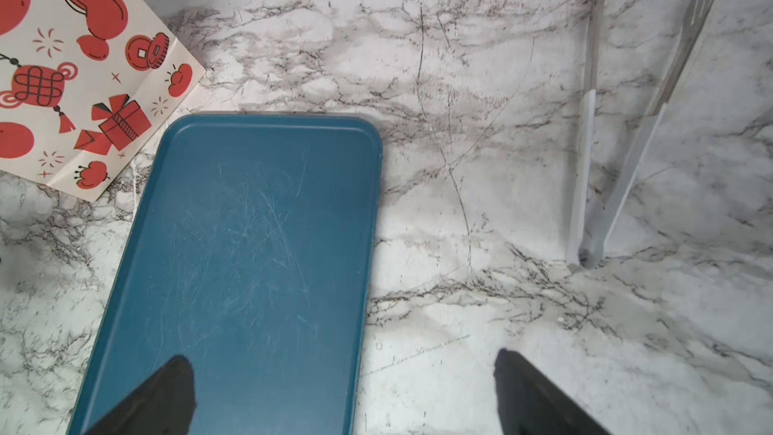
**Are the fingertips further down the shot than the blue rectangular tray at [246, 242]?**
yes

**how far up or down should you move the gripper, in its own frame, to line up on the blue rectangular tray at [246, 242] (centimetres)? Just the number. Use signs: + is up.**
-9.3

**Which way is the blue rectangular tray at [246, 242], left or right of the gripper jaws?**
left

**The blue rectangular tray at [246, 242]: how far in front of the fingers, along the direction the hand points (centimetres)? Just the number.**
20.7

